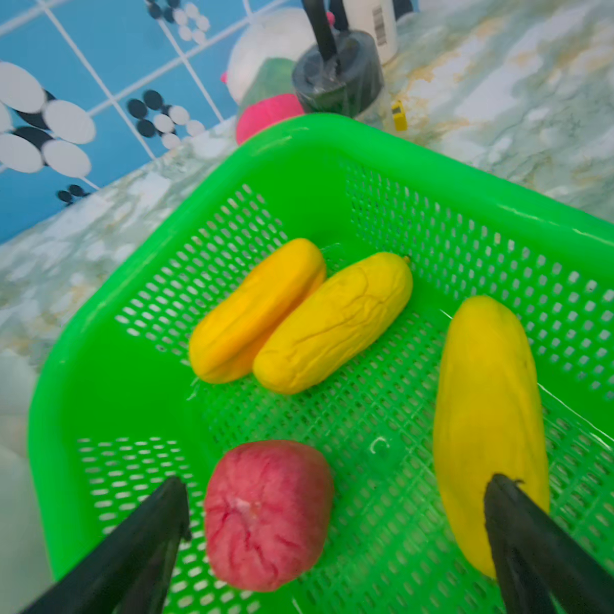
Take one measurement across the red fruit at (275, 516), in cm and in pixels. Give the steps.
Actual size: about 6.4 cm
Edges: (204, 506), (328, 524)
Apparent size = sqrt((328 - 204)^2 + (524 - 506)^2) = 125 px
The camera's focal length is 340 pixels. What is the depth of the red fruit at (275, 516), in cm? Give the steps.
Depth = focal length * actual size / apparent size = 340 * 6.4 / 125 = 17.4 cm
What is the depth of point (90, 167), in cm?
50.1
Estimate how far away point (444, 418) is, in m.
0.17
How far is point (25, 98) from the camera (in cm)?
42.1
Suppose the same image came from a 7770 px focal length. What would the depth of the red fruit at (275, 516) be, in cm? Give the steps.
Depth = focal length * actual size / apparent size = 7770 * 6.4 / 125 = 397.8 cm
